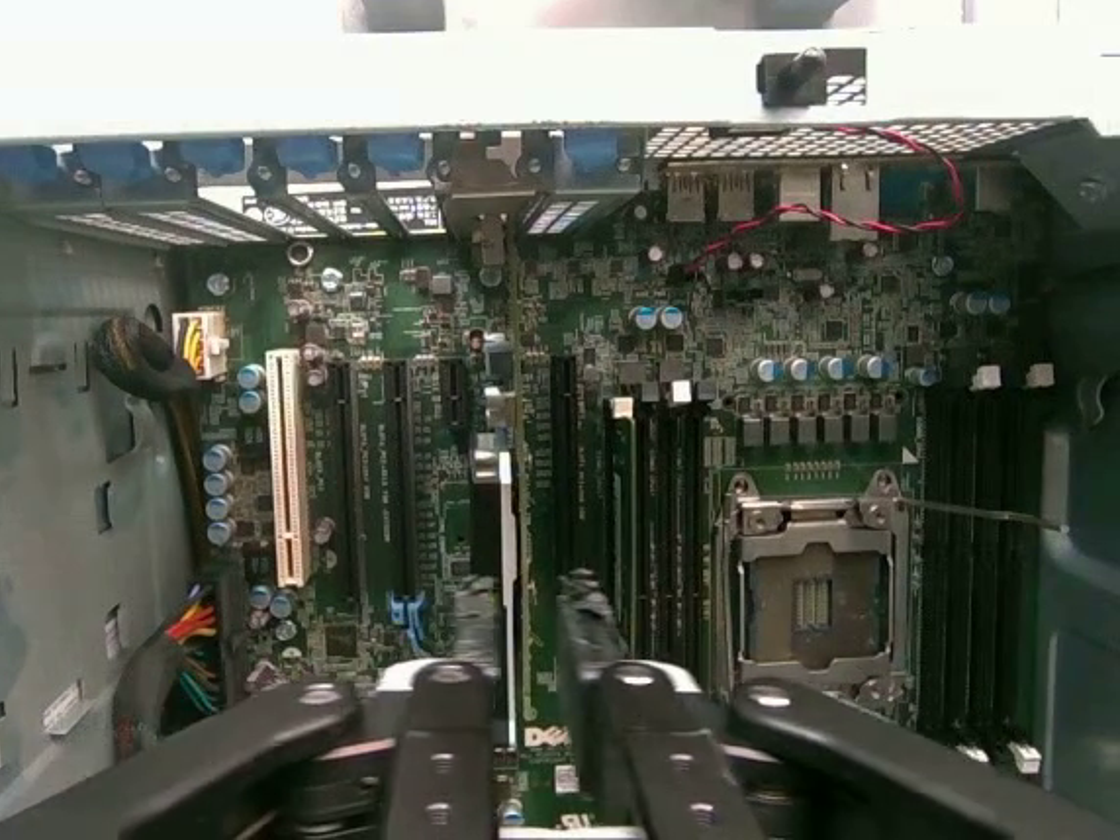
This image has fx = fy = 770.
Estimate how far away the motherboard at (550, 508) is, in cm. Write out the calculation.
Physical size ~ 29.9 cm
Opposite edges: (243, 563), (1020, 426)
Size in pixels = sqrt((1020 - 243)**2 + (563 - 426)**2) = 789 px
Distance from the camera = focal length * physical size / size in pixels = 770 * 29.9 / 789 = 29.2 cm
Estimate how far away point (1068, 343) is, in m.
0.280
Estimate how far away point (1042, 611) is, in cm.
29.8
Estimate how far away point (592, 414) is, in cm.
28.9
